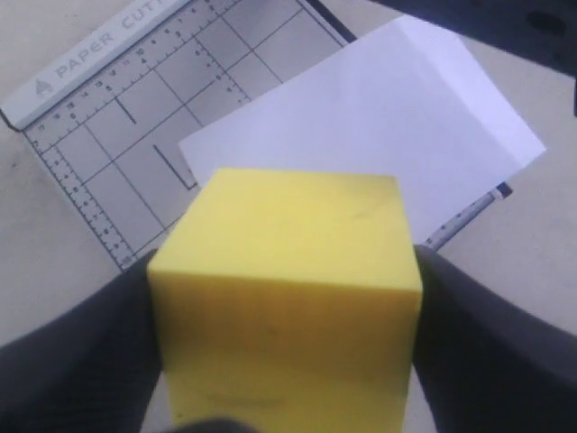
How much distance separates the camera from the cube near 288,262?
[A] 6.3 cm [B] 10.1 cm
[B] 10.1 cm
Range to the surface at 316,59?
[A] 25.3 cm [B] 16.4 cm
[A] 25.3 cm
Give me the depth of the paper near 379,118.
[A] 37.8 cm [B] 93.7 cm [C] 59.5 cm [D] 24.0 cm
[D] 24.0 cm
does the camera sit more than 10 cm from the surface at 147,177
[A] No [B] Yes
[B] Yes
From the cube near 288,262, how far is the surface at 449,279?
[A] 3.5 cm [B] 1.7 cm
[A] 3.5 cm
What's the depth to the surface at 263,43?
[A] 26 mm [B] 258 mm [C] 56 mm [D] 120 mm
[B] 258 mm
